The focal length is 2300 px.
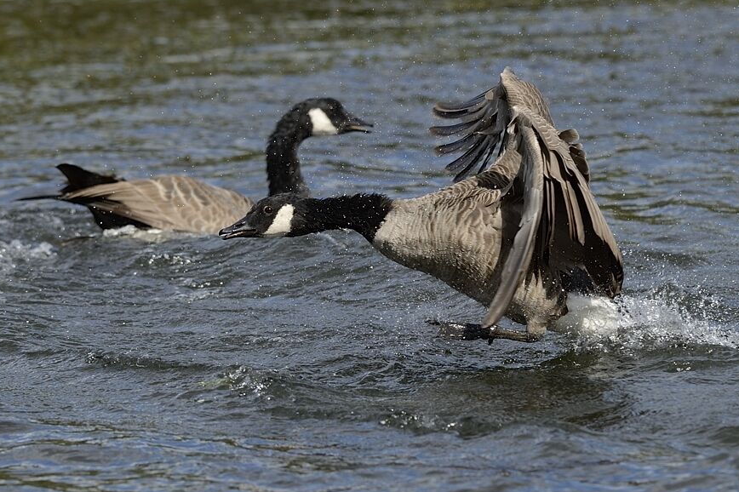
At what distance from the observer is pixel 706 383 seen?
11728mm

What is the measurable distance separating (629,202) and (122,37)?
45.7 feet

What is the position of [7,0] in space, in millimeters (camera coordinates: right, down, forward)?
(-5590, -3790, 35542)

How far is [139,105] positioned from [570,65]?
189 inches

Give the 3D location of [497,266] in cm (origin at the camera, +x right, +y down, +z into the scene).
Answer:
(69, 11, 1244)

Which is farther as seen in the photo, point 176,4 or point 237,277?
point 176,4

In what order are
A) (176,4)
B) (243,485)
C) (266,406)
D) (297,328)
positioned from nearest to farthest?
1. (243,485)
2. (266,406)
3. (297,328)
4. (176,4)

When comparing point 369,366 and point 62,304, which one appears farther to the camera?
point 62,304

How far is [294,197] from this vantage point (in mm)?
12960

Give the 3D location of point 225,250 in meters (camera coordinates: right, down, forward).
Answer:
(-1.11, 0.04, 17.66)

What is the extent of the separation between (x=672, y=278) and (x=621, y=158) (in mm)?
5688

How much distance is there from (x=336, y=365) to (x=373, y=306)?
2116 millimetres

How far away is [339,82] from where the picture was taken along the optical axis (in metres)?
25.8

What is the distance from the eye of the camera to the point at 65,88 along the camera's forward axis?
26.8 m

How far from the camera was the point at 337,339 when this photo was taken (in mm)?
13708

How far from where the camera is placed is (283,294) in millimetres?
15675

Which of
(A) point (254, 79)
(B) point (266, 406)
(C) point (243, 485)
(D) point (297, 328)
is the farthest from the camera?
(A) point (254, 79)

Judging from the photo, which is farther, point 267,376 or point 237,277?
point 237,277

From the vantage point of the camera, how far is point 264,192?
21137 millimetres

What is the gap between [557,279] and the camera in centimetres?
1288

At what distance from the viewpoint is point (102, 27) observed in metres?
32.2

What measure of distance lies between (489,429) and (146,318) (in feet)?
15.4

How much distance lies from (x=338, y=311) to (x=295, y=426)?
12.3 feet
